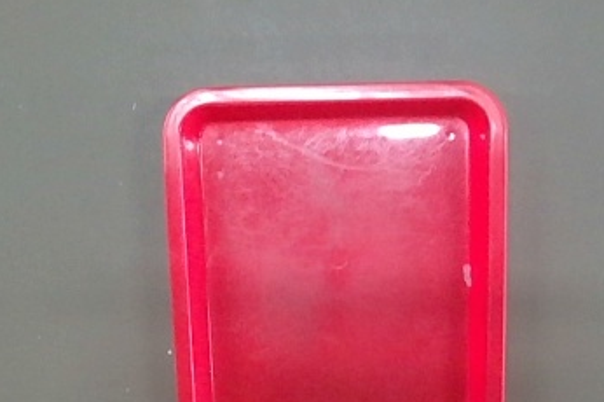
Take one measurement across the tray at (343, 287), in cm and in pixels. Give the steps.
Physical span ~ 27.0 cm
Edges: (172, 293), (505, 287)
Apparent span = sqrt((505 - 172)**2 + (293 - 287)**2) = 333 px
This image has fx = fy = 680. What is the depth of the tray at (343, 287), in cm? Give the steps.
Depth = focal length * physical span / apparent span = 680 * 27.0 / 333 = 55.1 cm
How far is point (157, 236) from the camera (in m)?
0.56
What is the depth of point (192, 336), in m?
0.56
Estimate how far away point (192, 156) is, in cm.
54.4
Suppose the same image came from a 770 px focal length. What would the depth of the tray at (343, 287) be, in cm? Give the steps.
Depth = focal length * physical span / apparent span = 770 * 27.0 / 333 = 62.4 cm
